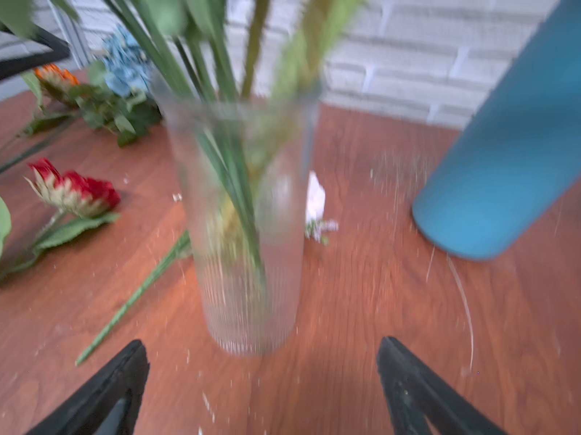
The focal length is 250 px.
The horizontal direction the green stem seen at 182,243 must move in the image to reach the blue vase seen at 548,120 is right.
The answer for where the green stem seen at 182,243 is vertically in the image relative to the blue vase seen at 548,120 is down.
